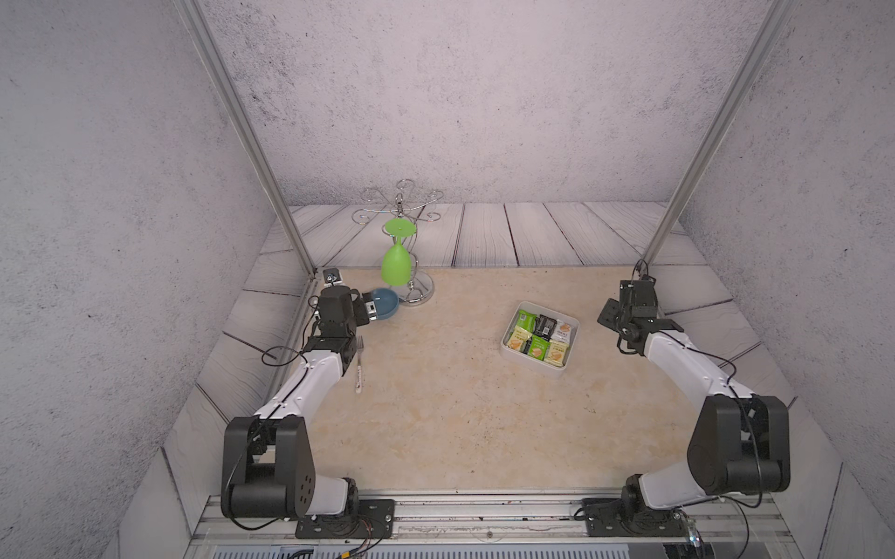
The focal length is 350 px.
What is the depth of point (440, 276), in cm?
121.7
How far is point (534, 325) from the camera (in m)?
1.064
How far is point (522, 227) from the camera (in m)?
1.148
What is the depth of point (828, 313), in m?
0.649
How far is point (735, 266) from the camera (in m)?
0.867
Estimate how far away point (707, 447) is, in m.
0.452
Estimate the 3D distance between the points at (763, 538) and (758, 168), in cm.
79.1
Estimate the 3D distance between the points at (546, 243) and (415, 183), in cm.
48.4
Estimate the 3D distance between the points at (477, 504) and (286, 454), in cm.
50.8
